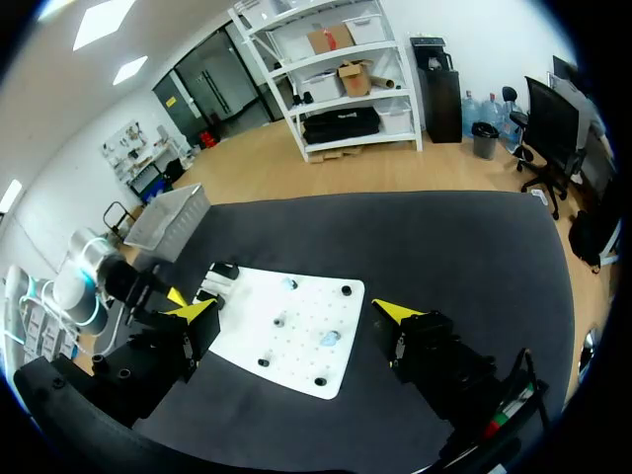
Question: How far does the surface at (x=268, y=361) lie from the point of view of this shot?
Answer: 0.23 m

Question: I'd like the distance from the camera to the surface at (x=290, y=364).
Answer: 0.22 m

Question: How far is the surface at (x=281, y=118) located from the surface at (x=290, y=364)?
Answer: 3.93 m

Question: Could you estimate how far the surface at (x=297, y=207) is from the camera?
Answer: 0.43 m

